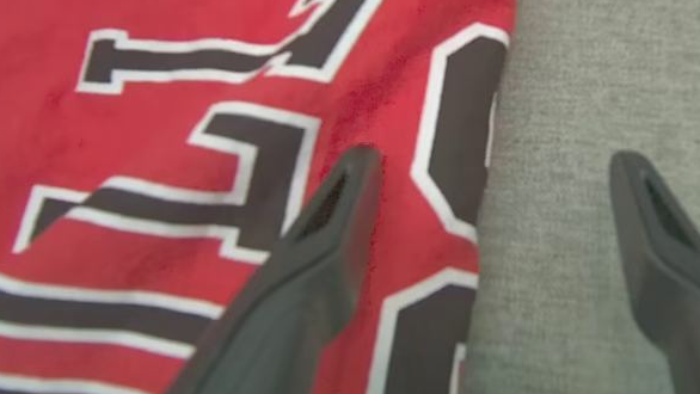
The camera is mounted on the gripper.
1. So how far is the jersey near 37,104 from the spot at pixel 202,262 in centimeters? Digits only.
5.0
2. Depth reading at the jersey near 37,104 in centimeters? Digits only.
12.6
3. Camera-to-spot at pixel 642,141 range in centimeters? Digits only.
11.1
